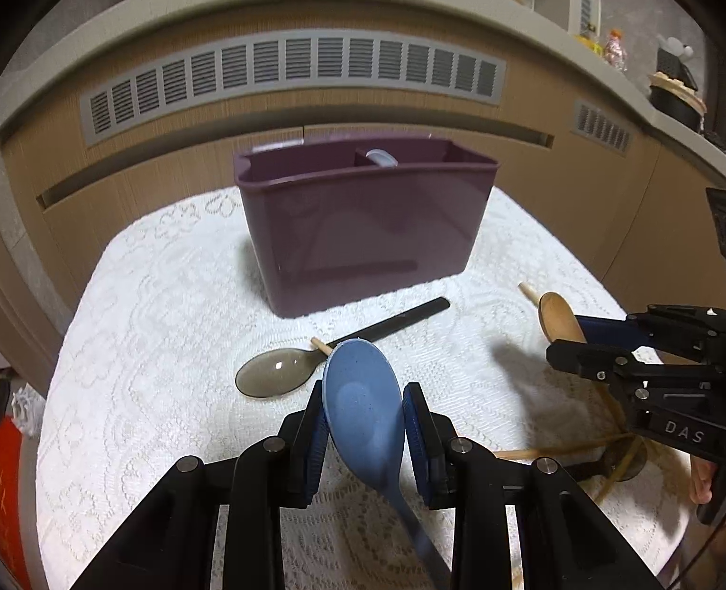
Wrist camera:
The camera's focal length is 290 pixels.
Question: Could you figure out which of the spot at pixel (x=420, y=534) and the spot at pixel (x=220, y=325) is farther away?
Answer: The spot at pixel (x=220, y=325).

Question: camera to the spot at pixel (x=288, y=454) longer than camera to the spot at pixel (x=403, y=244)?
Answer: No.

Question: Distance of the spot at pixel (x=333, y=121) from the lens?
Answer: ~33.2 centimeters.

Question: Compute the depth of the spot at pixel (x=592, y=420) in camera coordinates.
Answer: ~14.8 centimeters.

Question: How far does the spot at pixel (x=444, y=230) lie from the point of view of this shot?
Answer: ~21.0 centimeters.

